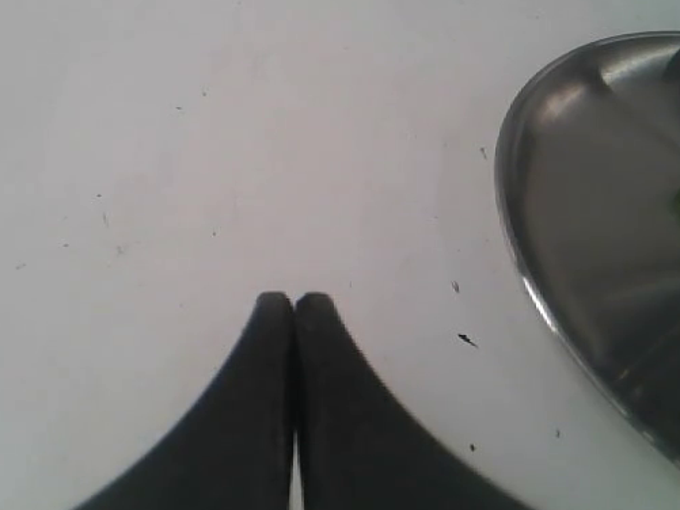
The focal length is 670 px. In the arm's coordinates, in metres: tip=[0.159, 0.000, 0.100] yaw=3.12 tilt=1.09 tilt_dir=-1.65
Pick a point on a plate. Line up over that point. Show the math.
Plate: pixel (558, 220)
Going straight down, the gripper lands at: (250, 504)
Gap right in the image ≈ 0.123 m
Gap up in the image ≈ 0.111 m
Image right, in the arm's axes = (cos(yaw), sin(yaw)) = (cos(3.12), sin(3.12)) = (-1.000, 0.022)
Image up, in the arm's axes = (-sin(yaw), cos(yaw)) = (-0.022, -1.000)
Move = gap right × image right + gap up × image up = 0.123 × (-1.000, 0.022) + 0.111 × (-0.022, -1.000) = (-0.125, -0.108) m
New position = tip + move = (0.159, 0.000) + (-0.125, -0.108) = (0.034, -0.108) m
Distance to move = √((-0.125)² + (-0.108)²) = 0.165 m
Lined up before moving (within 0.02 m)? 0.165 ≥ 0.02, so no
